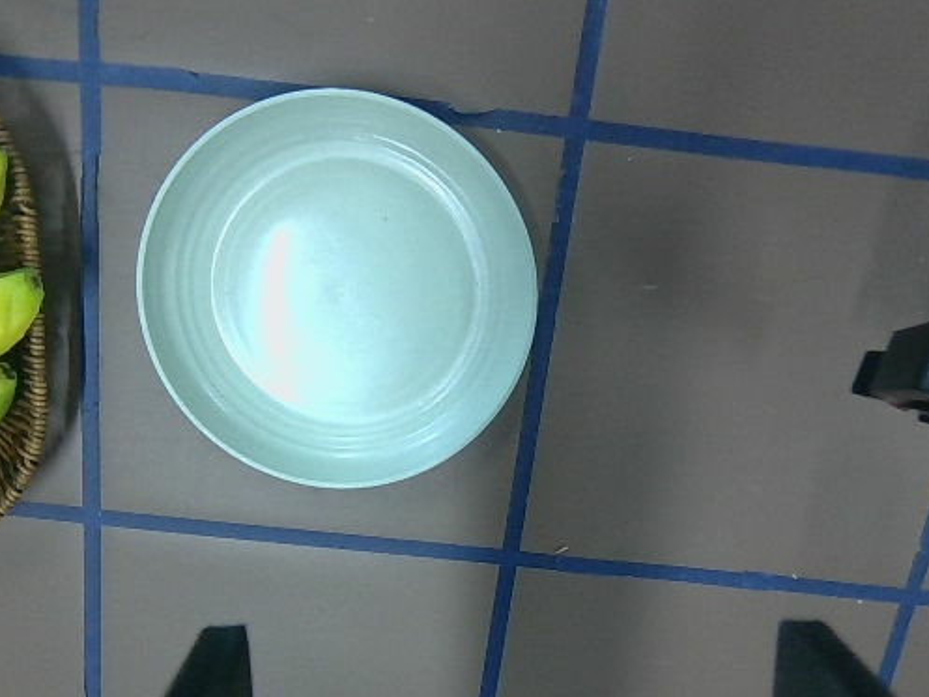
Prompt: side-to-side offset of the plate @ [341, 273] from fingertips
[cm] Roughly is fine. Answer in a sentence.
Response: The lateral offset of the plate @ [341, 273] from the gripper fingertips is 7 centimetres left.

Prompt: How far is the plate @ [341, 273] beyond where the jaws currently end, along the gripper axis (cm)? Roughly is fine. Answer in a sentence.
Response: Moving straight along its axis, the tool tip reaches the level of the plate @ [341, 273] after 30 centimetres.

